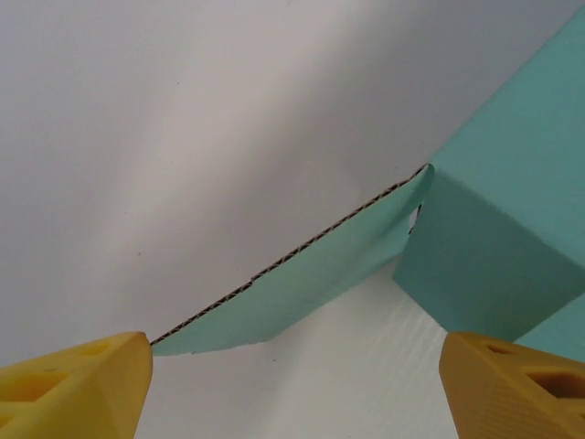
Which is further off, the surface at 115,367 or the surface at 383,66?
The surface at 383,66
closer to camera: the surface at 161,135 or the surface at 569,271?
The surface at 569,271
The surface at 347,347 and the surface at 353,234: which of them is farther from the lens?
The surface at 347,347
